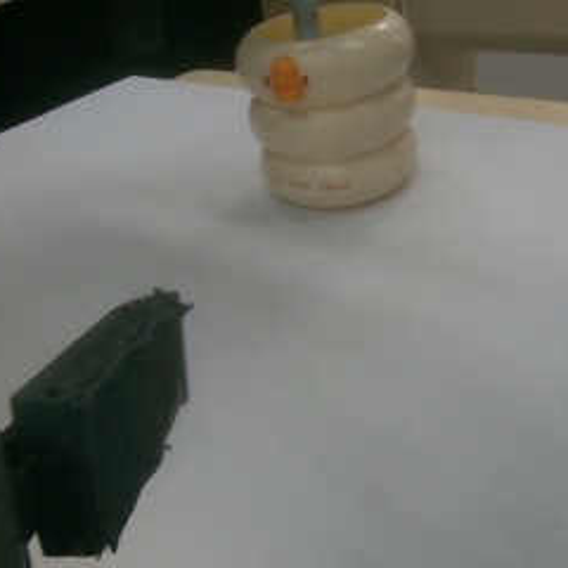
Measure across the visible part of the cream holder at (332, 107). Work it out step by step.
Physical size ≈ 9.6 cm
Edges: (248, 110), (412, 104)
Size in the image = √((412 − 248)² + (110 − 104)²) = 164 px
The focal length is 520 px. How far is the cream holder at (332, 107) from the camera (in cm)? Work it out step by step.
Depth = focal length × physical size ÷ size in the image = 520 × 9.6 ÷ 164 = 30.4 cm
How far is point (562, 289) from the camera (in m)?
0.243
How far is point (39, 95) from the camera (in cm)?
72.2
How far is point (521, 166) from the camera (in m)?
0.336
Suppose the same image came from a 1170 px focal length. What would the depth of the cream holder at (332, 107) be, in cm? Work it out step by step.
Depth = focal length × physical size ÷ size in the image = 1170 × 9.6 ÷ 164 = 68.5 cm
